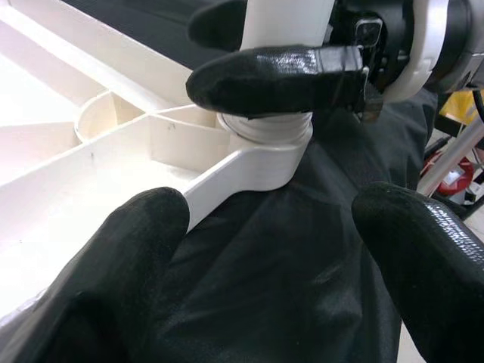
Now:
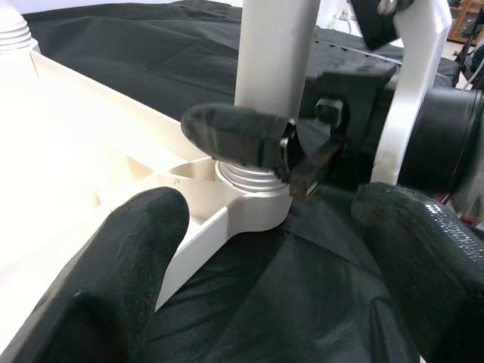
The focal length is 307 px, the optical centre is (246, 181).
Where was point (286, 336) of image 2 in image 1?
[274, 275]
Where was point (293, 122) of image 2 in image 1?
moved
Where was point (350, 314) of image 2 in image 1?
[340, 256]
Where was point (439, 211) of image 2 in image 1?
on the gripper
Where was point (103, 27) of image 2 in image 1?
out of view
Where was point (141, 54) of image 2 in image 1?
out of view
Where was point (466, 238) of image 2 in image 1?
on the gripper
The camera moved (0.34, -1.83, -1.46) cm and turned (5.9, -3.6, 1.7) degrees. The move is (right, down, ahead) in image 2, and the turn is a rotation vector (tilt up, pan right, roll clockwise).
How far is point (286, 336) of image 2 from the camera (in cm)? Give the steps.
In image 1: (274, 275)
Lens distortion: small
Without the rotation = (274, 275) rotated by (-5.9, 3.6, -1.7) degrees = (298, 311)
Shift in y = 311 - 336 = -25 px
Pixels from centre = 311 - 181 = 130 px
Depth = (focal length × move down - pixels from centre × move ahead) / shift = (307 × (-1.83) - 130 × (-1.46)) / (-25) = (-561.81 - (-189.8)) / (-25) = -372.01 / (-25) = 14.9 cm
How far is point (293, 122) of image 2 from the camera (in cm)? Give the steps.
In image 1: it moved, so can't triangulate
Depth by eye ≈ 12.0 cm
